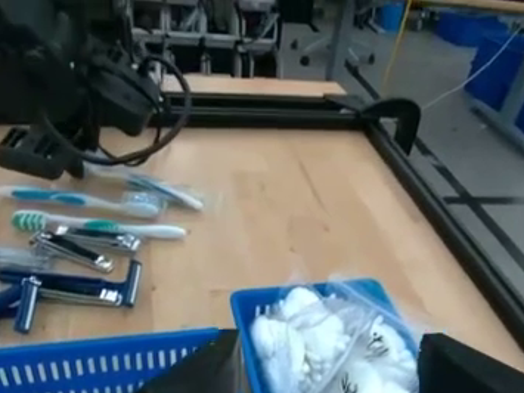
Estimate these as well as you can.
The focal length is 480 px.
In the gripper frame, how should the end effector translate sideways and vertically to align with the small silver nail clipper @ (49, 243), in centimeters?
21.2 centimetres to the left; 6.9 centimetres down.

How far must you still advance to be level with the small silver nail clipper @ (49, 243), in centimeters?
29.6 centimetres.

